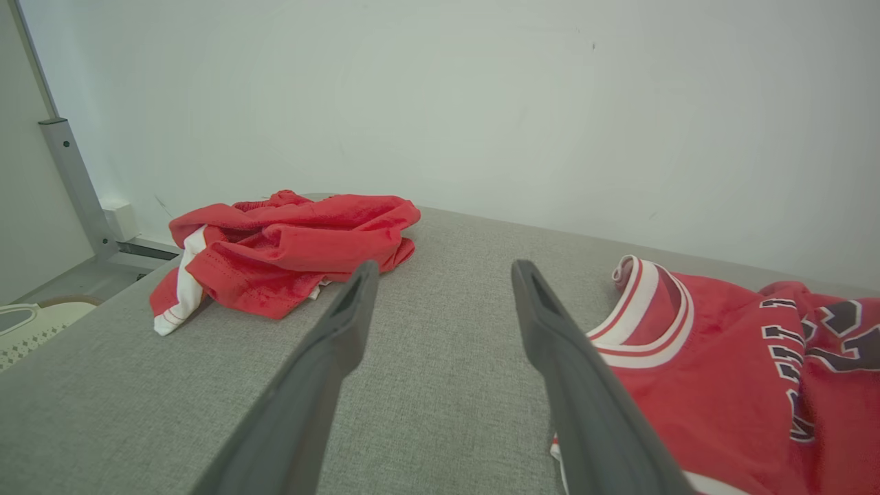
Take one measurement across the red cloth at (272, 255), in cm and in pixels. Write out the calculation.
Physical span ≈ 16.2 cm
Edge pixels: (190, 273), (403, 229)
Apparent span = √((403 − 190)² + (273 − 229)²) = 217 px
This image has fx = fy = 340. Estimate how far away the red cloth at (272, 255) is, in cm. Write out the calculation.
Distance from the camera = focal length × physical span / apparent span = 340 × 16.2 / 217 = 25.4 cm
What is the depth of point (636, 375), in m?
0.235
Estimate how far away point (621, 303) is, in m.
0.286
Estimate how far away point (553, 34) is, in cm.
50.2
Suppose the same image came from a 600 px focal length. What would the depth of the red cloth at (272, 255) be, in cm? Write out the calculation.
Distance from the camera = focal length × physical span / apparent span = 600 × 16.2 / 217 = 44.8 cm
